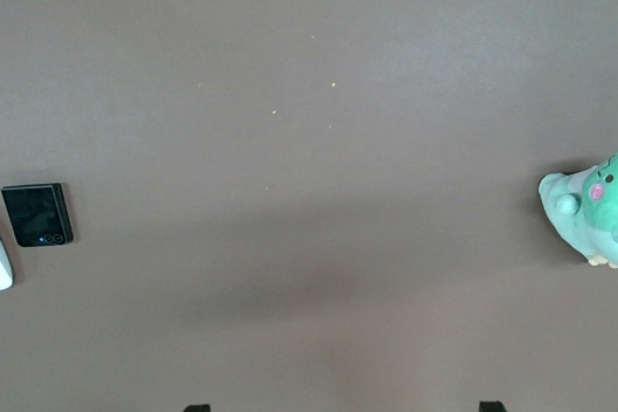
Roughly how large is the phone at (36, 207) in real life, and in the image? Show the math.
Actual size ≈ 8.2 cm
Endpoints: (31, 186), (45, 246)
Apparent size = √((45 − 31)² + (246 − 186)²) = 62 px
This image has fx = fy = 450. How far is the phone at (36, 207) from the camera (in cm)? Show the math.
Depth = focal length × actual size ÷ apparent size = 450 × 8.2 ÷ 62 = 59.5 cm
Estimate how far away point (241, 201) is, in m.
0.603
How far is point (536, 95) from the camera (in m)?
0.555
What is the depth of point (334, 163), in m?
0.586
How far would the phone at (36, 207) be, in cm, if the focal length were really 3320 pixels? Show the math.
Depth = focal length × actual size ÷ apparent size = 3320 × 8.2 ÷ 62 = 439.1 cm
